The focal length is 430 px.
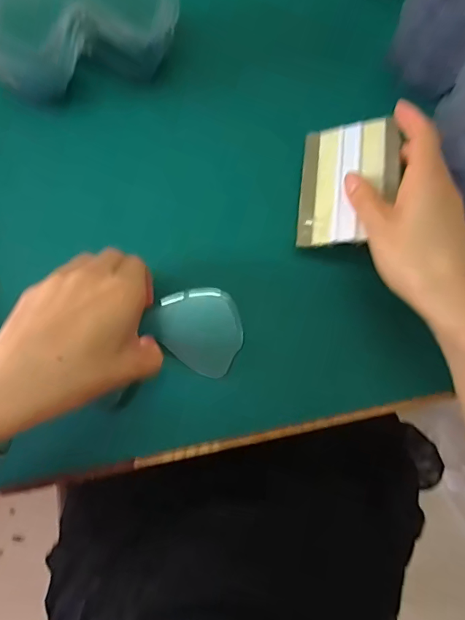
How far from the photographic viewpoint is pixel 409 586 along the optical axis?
0.657 metres

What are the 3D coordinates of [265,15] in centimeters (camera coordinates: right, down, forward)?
(3.6, -32.4, 46.4)

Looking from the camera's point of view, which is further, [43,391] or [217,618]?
[217,618]

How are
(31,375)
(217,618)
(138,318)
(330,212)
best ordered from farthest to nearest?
1. (217,618)
2. (330,212)
3. (138,318)
4. (31,375)

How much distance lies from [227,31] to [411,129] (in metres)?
0.280

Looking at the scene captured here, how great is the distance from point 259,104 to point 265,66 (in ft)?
0.133

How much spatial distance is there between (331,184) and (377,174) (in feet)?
0.114

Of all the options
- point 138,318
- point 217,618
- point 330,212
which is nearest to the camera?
point 138,318

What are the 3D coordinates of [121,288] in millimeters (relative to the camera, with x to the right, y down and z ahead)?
(-68, -14, 265)

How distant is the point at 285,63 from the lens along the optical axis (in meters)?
0.484

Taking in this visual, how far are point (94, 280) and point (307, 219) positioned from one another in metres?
0.172

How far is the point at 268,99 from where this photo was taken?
49.3cm

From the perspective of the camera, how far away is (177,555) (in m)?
0.440

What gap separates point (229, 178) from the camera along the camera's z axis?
0.509 metres

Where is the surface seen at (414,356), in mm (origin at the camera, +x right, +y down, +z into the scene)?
(142, 36, 337)

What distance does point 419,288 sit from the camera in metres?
0.266

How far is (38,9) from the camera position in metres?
0.321

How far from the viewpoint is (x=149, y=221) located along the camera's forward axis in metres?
0.481

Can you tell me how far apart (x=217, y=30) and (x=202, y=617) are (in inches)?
23.75

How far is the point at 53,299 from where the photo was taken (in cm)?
25.0

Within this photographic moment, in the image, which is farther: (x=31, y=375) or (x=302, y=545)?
(x=302, y=545)

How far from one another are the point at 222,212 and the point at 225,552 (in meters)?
0.371

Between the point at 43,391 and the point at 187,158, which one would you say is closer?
the point at 43,391
